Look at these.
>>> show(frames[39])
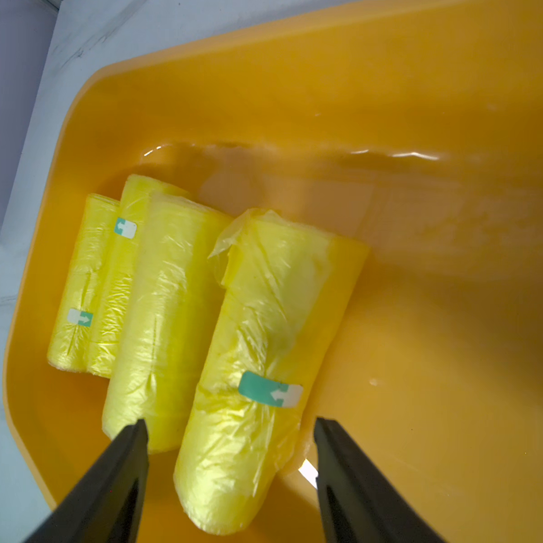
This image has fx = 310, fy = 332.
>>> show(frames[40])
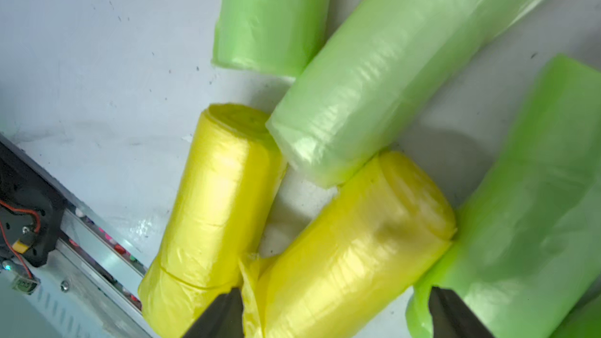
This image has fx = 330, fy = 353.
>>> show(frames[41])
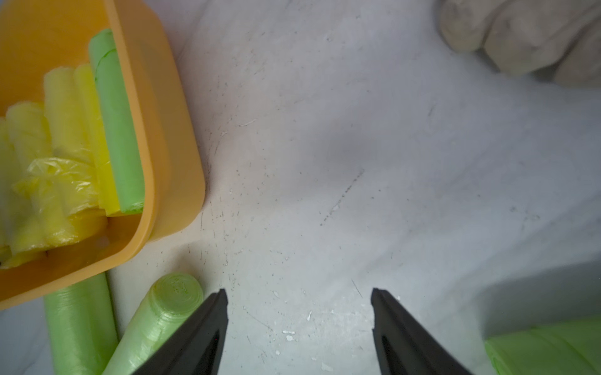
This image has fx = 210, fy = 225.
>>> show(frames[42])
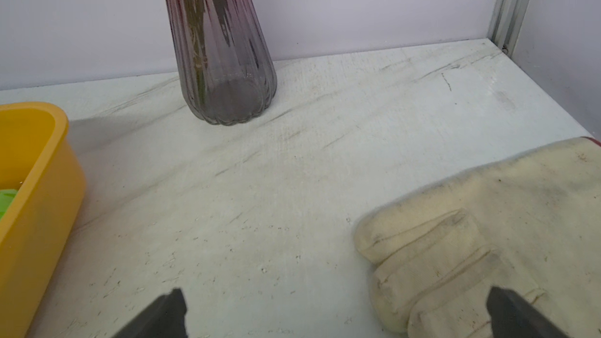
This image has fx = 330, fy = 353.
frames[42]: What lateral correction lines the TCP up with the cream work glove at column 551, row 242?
Right by 6.3 in.
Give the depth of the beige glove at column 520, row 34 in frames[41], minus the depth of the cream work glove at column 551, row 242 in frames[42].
-4.5 in.
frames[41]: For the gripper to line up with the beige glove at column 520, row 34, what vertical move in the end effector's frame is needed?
Up by 4.2 in.
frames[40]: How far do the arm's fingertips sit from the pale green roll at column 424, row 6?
4.0 in.
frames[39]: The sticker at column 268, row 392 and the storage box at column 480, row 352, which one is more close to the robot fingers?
The sticker.
